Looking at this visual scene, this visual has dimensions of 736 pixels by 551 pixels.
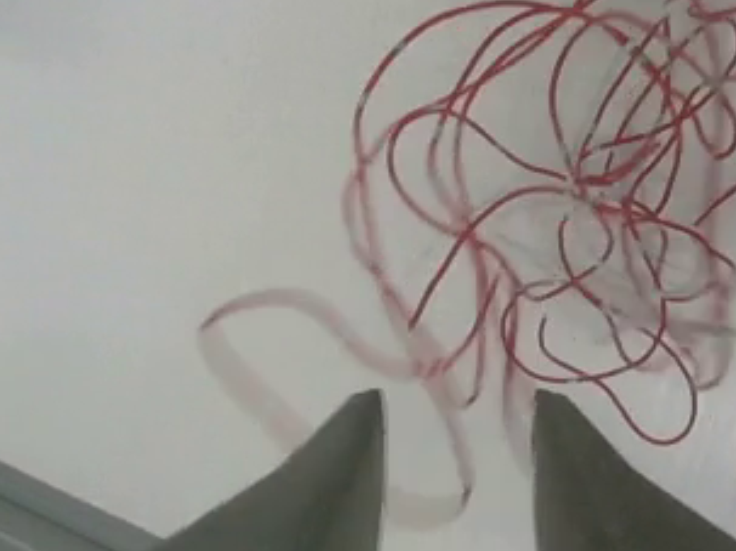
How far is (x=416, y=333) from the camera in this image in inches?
13.18

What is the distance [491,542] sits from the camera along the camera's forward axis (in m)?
0.339

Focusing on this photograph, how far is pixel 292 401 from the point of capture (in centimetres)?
36.8

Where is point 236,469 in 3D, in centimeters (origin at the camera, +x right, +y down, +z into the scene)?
(-5.3, 7.9, 38.9)

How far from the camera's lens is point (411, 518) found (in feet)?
1.161

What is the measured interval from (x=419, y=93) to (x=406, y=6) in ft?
0.092

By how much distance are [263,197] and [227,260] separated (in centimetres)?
3.1

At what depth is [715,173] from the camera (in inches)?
10.78

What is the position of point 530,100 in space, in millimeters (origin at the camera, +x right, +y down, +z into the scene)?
(51, -55, 296)

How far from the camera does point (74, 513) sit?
1.450 feet

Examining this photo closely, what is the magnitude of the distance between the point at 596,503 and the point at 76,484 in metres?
0.381

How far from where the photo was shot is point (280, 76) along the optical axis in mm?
338

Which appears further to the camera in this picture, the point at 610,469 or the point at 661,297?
the point at 661,297

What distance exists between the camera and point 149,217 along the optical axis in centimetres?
38.0

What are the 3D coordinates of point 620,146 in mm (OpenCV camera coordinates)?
(78, -39, 286)

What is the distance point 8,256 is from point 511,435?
23.4 cm

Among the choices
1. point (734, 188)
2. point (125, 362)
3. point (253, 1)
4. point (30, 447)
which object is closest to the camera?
point (734, 188)

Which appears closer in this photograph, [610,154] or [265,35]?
[610,154]

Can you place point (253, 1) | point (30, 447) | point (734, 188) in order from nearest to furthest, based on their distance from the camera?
point (734, 188)
point (253, 1)
point (30, 447)

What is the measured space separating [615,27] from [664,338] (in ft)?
0.317

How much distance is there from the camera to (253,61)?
0.342 m

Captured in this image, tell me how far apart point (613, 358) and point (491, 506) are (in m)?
0.075

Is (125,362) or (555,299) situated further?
(125,362)
